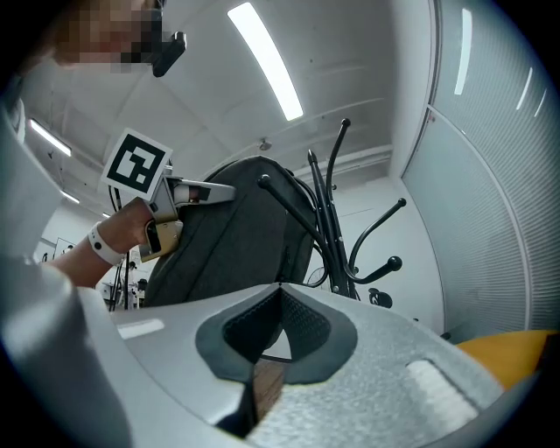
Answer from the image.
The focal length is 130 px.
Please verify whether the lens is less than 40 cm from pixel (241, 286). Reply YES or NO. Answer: YES.
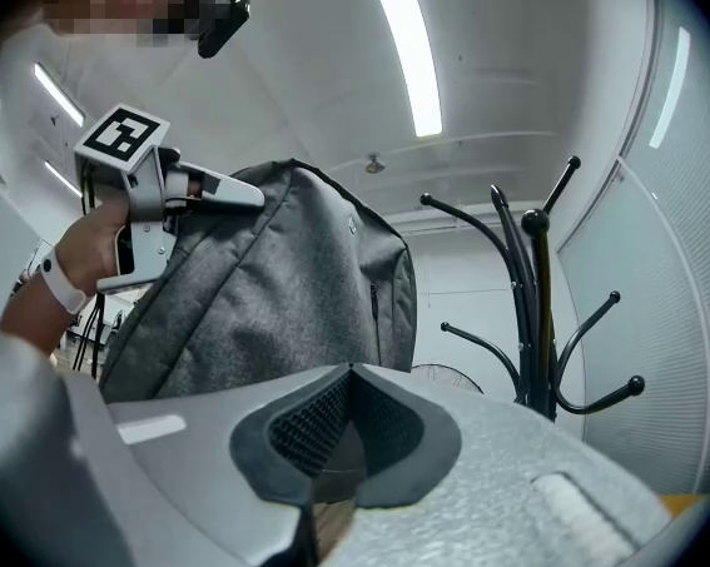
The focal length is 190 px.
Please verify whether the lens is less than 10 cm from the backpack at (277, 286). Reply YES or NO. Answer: NO.
